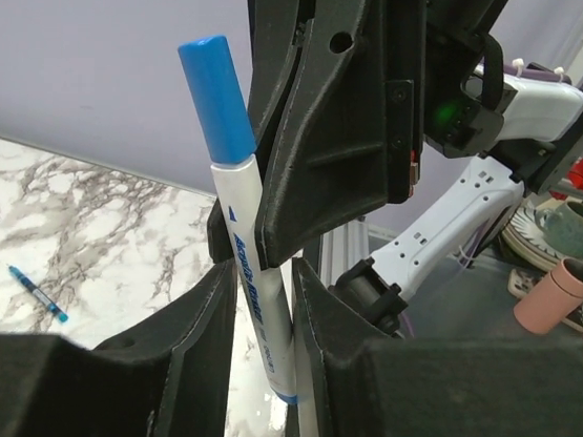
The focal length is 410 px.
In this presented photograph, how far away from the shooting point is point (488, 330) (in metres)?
0.705

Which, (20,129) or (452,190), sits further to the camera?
(20,129)

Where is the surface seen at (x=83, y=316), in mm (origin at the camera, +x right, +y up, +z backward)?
(-267, -126, -521)

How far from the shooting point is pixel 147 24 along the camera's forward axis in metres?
0.649

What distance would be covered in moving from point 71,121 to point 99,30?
0.192m

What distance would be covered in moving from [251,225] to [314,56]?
0.214 ft

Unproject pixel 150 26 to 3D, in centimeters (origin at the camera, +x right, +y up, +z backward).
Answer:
(-22.7, 30.8, -65.0)

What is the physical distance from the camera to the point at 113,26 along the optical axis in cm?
65.4

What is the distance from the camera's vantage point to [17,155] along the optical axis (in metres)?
0.708

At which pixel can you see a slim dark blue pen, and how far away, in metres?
(38, 293), 0.521 metres

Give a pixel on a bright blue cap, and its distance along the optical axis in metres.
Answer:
[216, 98], 0.099 metres

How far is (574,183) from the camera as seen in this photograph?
1.223 m

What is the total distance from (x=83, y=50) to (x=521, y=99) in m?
0.670

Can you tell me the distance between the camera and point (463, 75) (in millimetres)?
252

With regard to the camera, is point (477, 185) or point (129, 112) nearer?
point (477, 185)

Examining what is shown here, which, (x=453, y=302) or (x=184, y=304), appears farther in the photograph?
(x=453, y=302)

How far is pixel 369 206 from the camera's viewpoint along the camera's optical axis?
6.42 inches

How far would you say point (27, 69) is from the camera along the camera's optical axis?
71.2 centimetres

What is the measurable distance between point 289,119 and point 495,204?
41.1 centimetres
